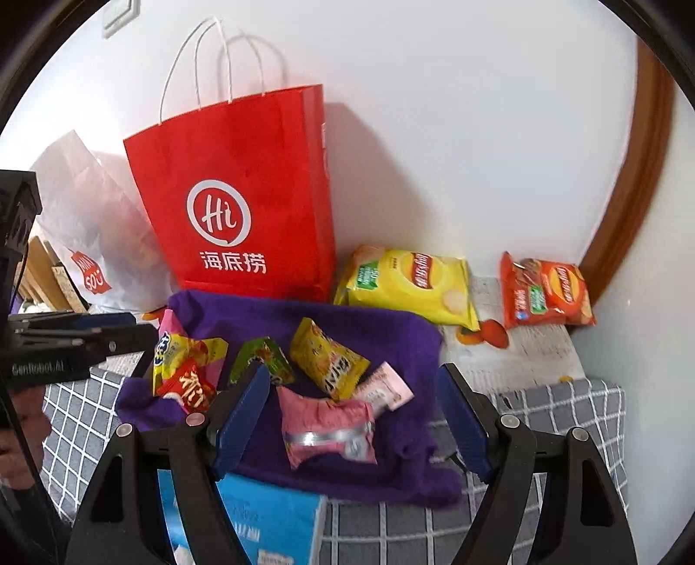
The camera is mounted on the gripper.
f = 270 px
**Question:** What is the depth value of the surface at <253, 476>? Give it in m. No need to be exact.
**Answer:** Around 0.17 m.

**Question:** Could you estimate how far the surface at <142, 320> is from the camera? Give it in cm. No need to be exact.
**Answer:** Around 34 cm.

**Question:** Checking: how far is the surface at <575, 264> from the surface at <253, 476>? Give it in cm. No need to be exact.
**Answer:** Around 58 cm.

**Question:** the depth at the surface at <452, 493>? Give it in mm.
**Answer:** Around 181 mm.

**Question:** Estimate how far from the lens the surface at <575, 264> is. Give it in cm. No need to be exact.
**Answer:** Around 37 cm.

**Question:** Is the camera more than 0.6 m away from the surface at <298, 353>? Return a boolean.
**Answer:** False

